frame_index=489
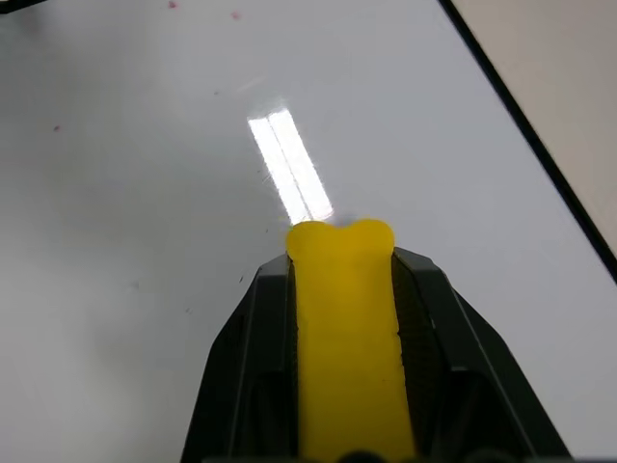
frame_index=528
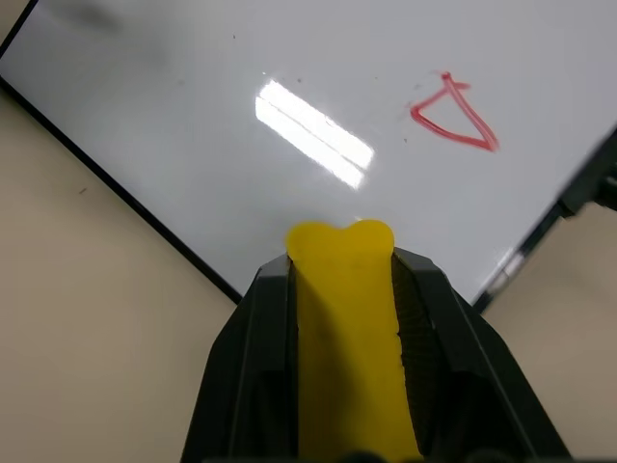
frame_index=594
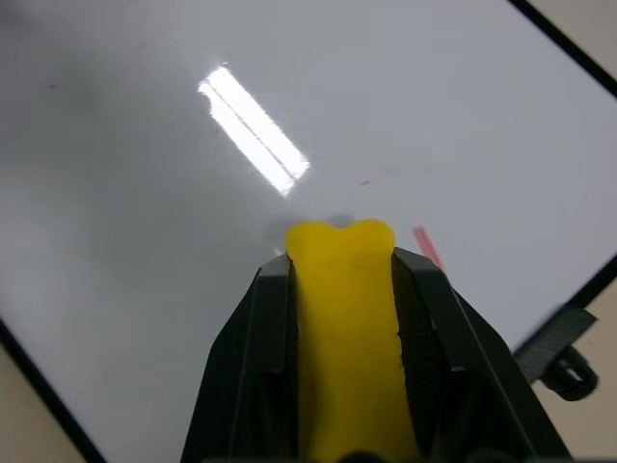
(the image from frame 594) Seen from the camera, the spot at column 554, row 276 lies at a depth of 115 mm.
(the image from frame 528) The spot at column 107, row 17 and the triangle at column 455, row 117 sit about 180 mm from each other.
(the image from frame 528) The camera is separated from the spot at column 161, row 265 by 173 mm.
